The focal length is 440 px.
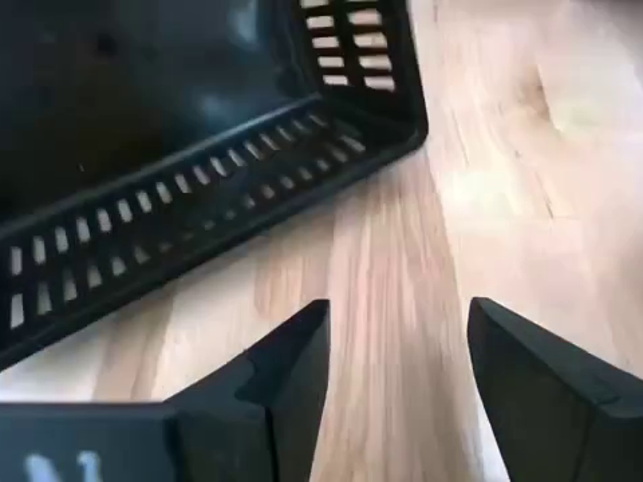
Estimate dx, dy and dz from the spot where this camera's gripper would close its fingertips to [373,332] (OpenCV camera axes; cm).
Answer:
(-0.3, 0.9, 2.5)

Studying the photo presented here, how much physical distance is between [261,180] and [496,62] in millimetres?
124

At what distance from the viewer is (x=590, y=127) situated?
0.560 ft

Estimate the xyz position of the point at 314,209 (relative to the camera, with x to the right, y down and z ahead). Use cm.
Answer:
(-0.2, -1.1, 15.9)

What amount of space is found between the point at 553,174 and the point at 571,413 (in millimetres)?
123

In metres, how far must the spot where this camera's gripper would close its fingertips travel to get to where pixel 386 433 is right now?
0.035

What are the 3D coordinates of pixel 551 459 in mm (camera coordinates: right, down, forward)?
(37, 35, 66)

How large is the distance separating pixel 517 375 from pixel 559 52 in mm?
182

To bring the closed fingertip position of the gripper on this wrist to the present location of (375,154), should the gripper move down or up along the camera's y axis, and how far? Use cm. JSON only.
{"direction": "up", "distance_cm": 5.1}

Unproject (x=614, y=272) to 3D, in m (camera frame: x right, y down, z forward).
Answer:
(0.098, 0.011, 0.137)

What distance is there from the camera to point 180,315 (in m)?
0.143

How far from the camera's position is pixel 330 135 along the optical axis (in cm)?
17.2

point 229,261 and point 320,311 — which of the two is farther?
point 229,261

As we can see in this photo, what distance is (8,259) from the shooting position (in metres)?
0.159

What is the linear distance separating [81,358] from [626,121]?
8.72 inches

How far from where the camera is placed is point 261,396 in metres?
0.061

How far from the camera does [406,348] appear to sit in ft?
0.425

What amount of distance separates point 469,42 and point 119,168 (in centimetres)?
16.7

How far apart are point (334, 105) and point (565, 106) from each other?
0.099 meters

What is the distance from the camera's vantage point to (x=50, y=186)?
171 millimetres

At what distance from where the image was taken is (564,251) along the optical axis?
0.142 m

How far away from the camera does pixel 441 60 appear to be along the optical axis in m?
0.198

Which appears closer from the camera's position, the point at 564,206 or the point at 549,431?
the point at 549,431

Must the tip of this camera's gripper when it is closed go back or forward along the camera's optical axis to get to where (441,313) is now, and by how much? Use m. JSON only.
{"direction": "forward", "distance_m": 0.027}

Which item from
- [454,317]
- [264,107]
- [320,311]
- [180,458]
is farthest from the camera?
[264,107]

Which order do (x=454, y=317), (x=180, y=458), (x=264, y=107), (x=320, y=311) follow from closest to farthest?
(x=180, y=458) → (x=320, y=311) → (x=454, y=317) → (x=264, y=107)

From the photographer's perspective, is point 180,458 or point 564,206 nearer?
point 180,458
